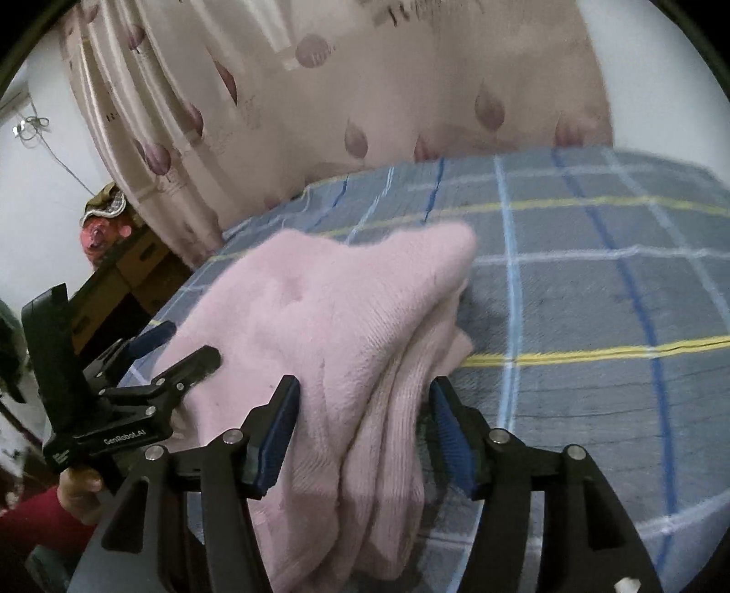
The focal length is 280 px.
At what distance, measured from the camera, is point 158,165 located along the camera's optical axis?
25.20 inches

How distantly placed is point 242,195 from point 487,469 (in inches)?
33.10

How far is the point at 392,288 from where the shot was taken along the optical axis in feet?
0.402

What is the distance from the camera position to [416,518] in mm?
103

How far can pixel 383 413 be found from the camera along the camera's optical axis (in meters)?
0.108

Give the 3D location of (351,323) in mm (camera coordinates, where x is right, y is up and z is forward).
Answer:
(-5, -7, 119)

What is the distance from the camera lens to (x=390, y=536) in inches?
3.55

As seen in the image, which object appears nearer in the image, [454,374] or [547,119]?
[454,374]

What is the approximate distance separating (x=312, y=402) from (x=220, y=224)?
2.869 ft

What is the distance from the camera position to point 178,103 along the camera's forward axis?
0.474 meters

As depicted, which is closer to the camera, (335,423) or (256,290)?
(335,423)

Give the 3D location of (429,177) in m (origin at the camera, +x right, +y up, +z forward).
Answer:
(0.112, 0.226, 0.439)

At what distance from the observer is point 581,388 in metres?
0.116

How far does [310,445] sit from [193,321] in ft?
0.510

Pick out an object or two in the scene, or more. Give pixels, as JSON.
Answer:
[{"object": "red sleeve", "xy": [36, 524]}]

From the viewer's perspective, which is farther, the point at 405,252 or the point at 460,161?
the point at 460,161

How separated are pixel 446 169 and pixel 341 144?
23.9cm

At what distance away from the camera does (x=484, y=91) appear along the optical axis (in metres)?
0.322
